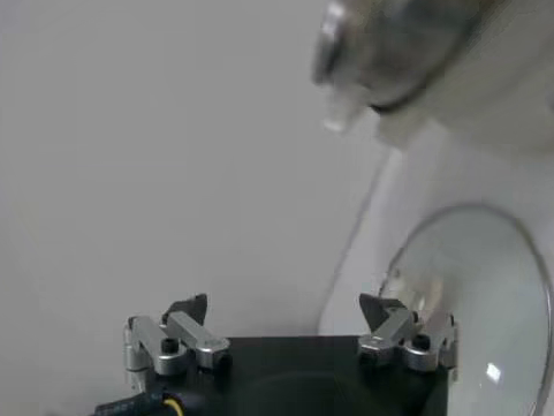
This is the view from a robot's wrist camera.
### From where the camera is, is the spot at [461, 195] the more distant one compared to the spot at [219, 24]?
no

### From where the camera is, is the spot at [109, 317] the more distant one compared to the spot at [33, 60]?
yes

### How far back from the lens is the spot at [323, 145]? Reply in plain English.
In camera coordinates, the spot at [323, 145] has a depth of 71.3 cm.

### What's the distance to the spot at [38, 38] from the camera position? Reply in plain English.
Measured from the camera, the spot at [38, 38] is 61.9 cm away.

### depth from camera for the spot at [183, 166]
Reply in plain English.
Along the camera's viewing axis, the spot at [183, 166] is 70.1 cm out.

